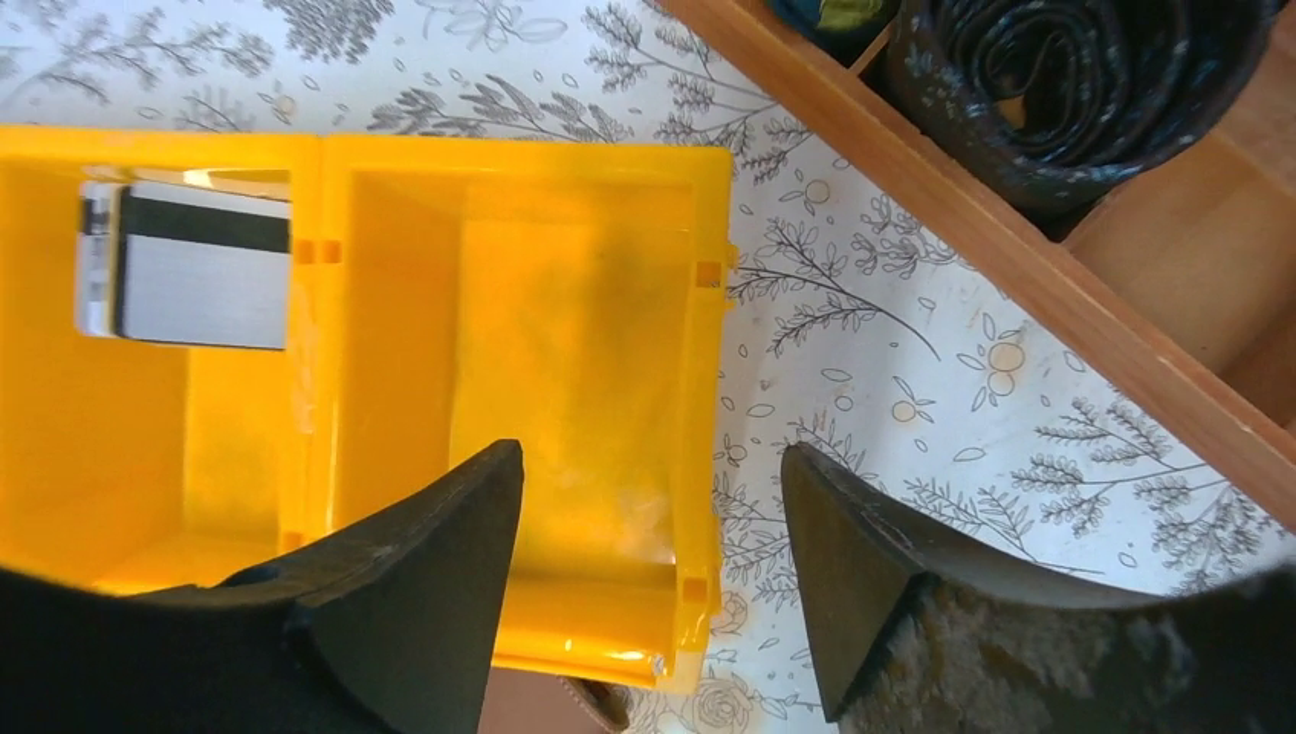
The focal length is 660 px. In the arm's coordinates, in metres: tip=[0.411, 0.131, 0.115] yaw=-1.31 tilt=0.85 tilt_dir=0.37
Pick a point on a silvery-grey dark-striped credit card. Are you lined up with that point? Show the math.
Silvery-grey dark-striped credit card: at (200, 268)
Where the gripper would land if lowered straight down: (669, 436)
Offset right in the image ≈ -0.169 m
Offset up in the image ≈ 0.054 m
Image right, in the arm's axes = (cos(yaw), sin(yaw)) = (cos(-1.31), sin(-1.31)) = (0.258, -0.966)
Image up, in the arm's axes = (-sin(yaw), cos(yaw)) = (0.966, 0.258)
Move = offset right * image right + offset up * image up = -0.169 * (0.258, -0.966) + 0.054 * (0.966, 0.258) = (0.009, 0.177) m
Goal = tip + move = (0.411, 0.131) + (0.009, 0.177) = (0.420, 0.308) m
Length of the move = sqrt(0.009^2 + 0.177^2) = 0.177 m
Lined up (within 0.02 m)? 0.177 >= 0.02, so no
